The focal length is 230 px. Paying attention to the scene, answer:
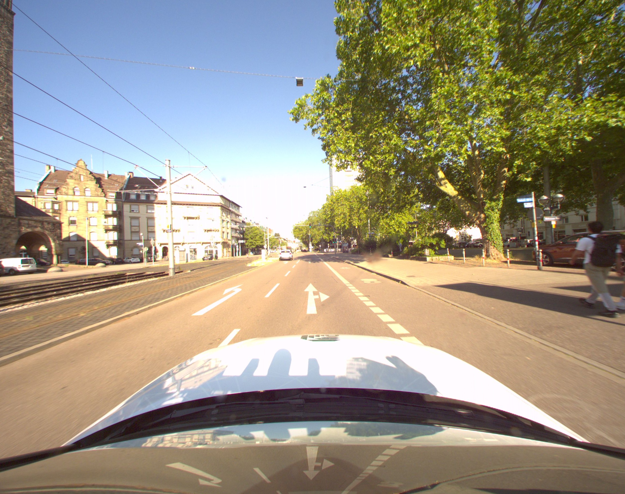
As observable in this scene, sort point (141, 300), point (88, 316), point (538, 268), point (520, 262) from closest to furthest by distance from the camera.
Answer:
point (88, 316), point (141, 300), point (538, 268), point (520, 262)

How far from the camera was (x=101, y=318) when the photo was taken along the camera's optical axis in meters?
5.39

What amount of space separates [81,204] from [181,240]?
22.4 m

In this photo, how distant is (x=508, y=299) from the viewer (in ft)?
19.8

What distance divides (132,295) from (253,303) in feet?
16.8

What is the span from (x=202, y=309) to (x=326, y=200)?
2299 inches

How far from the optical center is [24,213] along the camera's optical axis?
3106 cm

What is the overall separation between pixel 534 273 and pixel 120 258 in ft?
249

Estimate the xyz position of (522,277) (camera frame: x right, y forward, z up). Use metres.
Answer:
(7.91, 9.00, -1.23)

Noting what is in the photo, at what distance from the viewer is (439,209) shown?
23698 millimetres

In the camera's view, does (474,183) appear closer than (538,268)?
No

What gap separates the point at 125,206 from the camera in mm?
59515

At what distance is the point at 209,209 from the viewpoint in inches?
2688

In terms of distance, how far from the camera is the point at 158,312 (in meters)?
6.12

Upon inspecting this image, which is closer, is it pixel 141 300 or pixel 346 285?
pixel 141 300

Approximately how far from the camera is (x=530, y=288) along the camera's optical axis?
7.07 m

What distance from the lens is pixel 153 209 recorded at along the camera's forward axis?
204ft

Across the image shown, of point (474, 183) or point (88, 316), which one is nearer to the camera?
point (88, 316)

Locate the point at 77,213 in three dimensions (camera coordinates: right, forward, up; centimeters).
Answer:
(-5652, 5529, 755)

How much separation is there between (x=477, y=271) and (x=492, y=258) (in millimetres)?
5027

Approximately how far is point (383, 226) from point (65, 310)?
63821 millimetres

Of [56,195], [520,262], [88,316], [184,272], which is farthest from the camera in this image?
[56,195]

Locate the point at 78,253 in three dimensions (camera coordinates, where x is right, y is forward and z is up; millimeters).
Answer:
(-56268, 55079, -1939)
